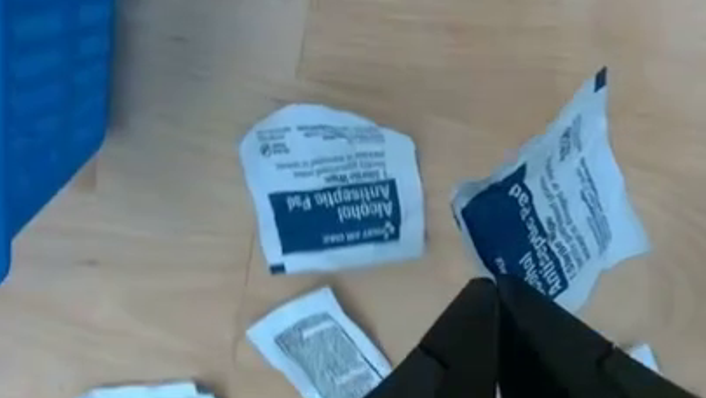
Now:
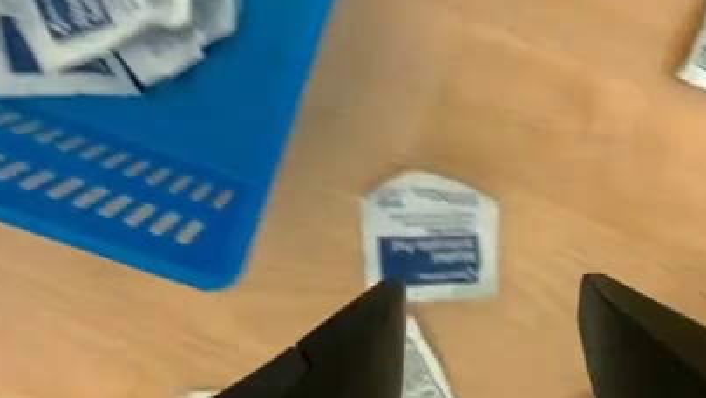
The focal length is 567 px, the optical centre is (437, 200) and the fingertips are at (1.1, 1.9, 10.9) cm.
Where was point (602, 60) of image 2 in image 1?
out of view
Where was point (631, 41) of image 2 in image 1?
out of view
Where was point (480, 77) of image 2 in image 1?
out of view
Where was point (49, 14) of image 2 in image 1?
out of view
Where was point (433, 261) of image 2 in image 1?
[339, 218]
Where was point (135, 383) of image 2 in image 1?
[30, 383]
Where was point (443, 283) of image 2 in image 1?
[356, 244]
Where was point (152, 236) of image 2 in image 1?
out of view
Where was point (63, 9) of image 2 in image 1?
out of view
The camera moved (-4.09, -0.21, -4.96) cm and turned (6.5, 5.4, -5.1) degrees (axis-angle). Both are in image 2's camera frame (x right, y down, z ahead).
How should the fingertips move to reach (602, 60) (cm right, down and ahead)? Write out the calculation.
Match in image 1: out of view, so can't triangulate
Depth ~ 19.0 cm
Right of the camera = (x - centre x) * depth / focal length = (602 - 437) * 19.0 / 567 = 5.5 cm
Down from the camera = (y - centre y) * depth / focal length = (60 - 200) * 19.0 / 567 = -4.7 cm
From the fingertips = (right, down, depth) - fingertips = (5.5, -4.7, 19.0) - (1.1, 1.9, 10.9) = (4.4, -6.6, 8.1) cm
If I closed now, would that point be between the fingertips? no
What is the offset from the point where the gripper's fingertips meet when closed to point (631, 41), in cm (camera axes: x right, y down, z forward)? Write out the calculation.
Match in image 1: out of view, so can't triangulate
Depth ~ 18.8 cm
Right of the camera = (x - centre x) * depth / focal length = (631 - 437) * 18.8 / 567 = 6.4 cm
Down from the camera = (y - centre y) * depth / focal length = (41 - 200) * 18.8 / 567 = -5.3 cm
From the fingertips = (right, down, depth) - fingertips = (6.4, -5.3, 18.8) - (1.1, 1.9, 10.9) = (5.3, -7.2, 7.9) cm
If I closed now, would that point be between the fingertips? no
